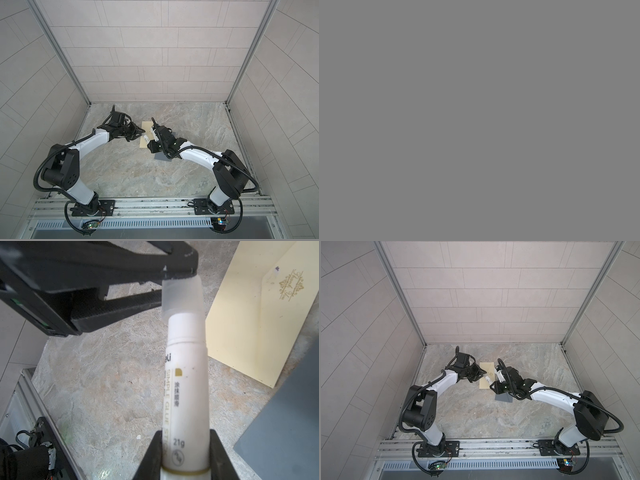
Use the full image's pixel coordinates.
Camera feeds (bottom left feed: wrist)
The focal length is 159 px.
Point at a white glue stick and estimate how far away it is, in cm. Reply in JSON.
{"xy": [187, 379], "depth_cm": 7.5}
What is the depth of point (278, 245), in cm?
20.2
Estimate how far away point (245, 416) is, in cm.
18.7
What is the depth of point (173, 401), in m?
0.074
